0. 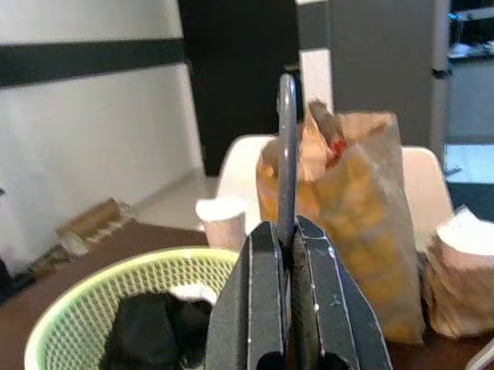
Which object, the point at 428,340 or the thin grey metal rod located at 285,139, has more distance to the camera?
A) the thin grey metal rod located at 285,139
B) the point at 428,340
B)
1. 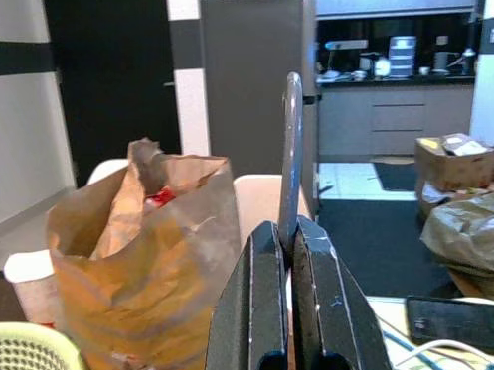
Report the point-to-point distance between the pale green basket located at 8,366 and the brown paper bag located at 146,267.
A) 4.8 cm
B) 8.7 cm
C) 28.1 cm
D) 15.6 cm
C)
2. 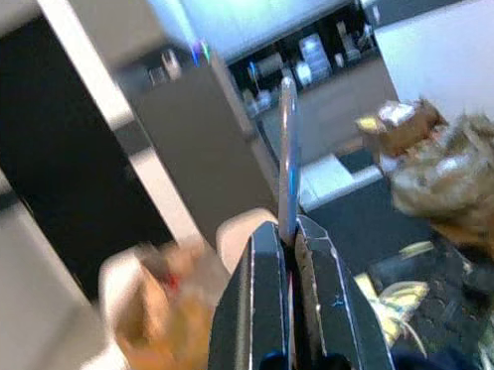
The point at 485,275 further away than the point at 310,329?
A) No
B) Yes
B)
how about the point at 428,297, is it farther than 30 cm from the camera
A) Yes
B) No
A)
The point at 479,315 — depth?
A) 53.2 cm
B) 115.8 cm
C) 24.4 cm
A)
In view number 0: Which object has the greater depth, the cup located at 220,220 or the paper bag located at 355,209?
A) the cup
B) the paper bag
A)
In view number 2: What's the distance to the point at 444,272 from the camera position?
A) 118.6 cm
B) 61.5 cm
B)
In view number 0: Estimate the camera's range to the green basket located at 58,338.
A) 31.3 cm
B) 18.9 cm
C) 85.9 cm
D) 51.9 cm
D)
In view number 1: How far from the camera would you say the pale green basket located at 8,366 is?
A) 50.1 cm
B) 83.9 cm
A)
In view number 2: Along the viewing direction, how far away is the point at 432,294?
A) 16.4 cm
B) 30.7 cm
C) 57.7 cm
C)
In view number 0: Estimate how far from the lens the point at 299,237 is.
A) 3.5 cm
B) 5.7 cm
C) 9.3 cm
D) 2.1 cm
C)
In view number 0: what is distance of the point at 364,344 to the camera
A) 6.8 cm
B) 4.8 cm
A)
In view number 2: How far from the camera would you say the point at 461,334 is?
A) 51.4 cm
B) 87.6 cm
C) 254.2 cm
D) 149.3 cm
A)
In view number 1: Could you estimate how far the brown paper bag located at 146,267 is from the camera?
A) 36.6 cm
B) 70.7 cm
A)
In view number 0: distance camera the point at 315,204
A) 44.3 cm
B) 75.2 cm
A)
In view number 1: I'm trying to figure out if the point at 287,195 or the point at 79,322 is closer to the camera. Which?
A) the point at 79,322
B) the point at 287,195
B)
